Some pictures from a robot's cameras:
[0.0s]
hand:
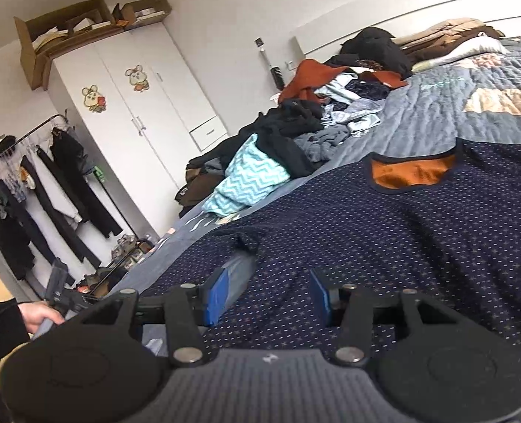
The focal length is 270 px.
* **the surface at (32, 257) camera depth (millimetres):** 1504
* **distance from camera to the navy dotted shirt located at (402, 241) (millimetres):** 296
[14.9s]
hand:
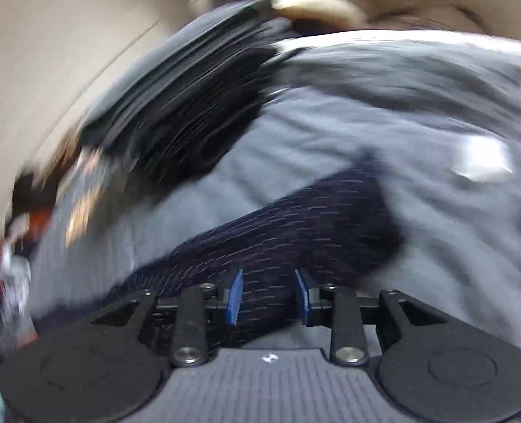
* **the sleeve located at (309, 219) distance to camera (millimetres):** 183
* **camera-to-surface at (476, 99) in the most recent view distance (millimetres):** 150
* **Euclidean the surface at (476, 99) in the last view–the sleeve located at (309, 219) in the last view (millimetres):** 164
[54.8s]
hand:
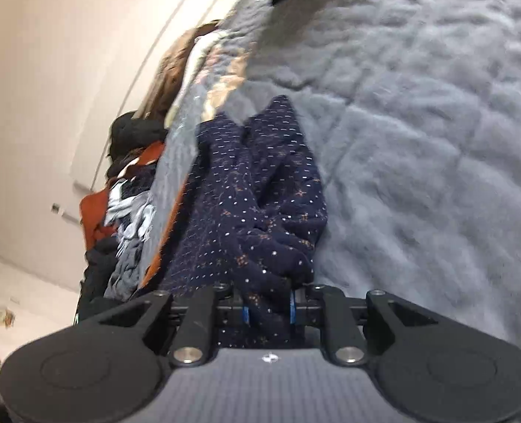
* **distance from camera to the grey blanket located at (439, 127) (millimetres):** 112
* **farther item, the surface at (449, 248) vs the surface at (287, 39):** surface at (287, 39)
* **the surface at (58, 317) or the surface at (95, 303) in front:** surface at (95, 303)
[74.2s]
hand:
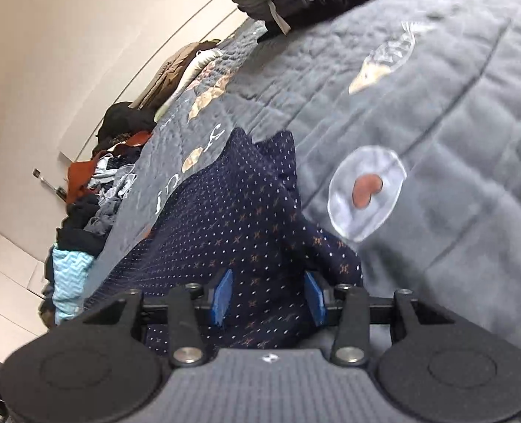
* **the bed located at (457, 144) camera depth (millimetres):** 134
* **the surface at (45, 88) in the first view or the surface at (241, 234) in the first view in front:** surface at (241, 234) in the first view
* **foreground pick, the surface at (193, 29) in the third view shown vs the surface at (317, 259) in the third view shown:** surface at (317, 259) in the third view shown
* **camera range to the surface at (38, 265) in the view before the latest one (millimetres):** 1795
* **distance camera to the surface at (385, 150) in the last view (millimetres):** 178
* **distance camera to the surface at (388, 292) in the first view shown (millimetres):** 249
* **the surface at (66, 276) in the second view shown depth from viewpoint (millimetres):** 450
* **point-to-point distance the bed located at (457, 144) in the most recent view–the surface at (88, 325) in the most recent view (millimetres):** 197
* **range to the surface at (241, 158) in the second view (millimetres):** 294
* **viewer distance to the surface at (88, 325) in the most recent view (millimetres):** 61
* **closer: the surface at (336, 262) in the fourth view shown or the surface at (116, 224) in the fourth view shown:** surface at (336, 262) in the fourth view shown
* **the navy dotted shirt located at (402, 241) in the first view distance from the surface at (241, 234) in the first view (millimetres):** 290
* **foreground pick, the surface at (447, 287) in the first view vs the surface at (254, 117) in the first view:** surface at (447, 287) in the first view
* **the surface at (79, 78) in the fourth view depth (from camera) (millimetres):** 1400
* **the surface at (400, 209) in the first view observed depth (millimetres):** 345
